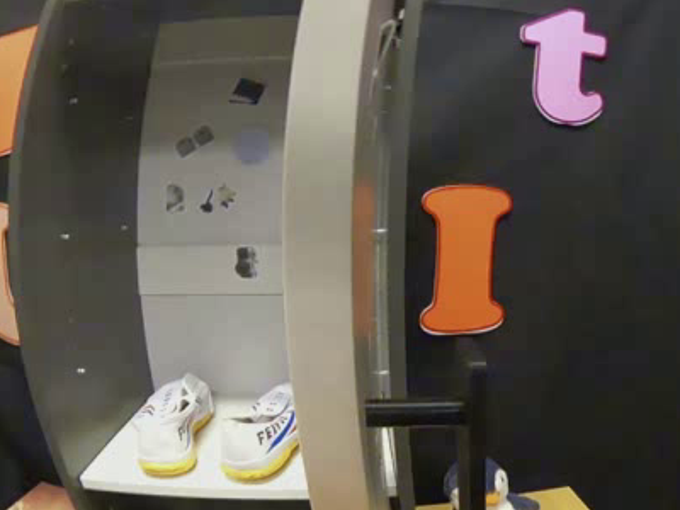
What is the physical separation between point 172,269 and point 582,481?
960mm

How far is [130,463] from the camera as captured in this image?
559 millimetres

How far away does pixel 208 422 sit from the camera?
680 millimetres

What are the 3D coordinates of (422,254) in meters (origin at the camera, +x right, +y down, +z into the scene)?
(0.144, -0.002, 0.975)

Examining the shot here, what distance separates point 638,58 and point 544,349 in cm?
71.4

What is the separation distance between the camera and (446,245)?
961mm

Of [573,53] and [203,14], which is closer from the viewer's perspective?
[203,14]

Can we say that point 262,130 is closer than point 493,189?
Yes

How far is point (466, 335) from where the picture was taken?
992mm

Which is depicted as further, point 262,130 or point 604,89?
point 604,89

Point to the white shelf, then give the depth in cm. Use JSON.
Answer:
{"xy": [201, 480], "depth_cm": 52.5}

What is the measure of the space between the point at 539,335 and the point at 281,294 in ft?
1.73

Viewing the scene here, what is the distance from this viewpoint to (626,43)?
95.5 centimetres

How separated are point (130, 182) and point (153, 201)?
51mm

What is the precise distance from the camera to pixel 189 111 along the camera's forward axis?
2.492 feet

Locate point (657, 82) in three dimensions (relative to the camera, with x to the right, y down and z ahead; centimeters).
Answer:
(61.0, -43.0, 96.2)

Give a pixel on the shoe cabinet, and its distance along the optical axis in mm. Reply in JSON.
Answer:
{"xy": [104, 233], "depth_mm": 660}

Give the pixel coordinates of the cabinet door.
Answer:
(345, 148)

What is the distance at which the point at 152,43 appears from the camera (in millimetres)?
722

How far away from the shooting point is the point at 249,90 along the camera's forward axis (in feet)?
2.48
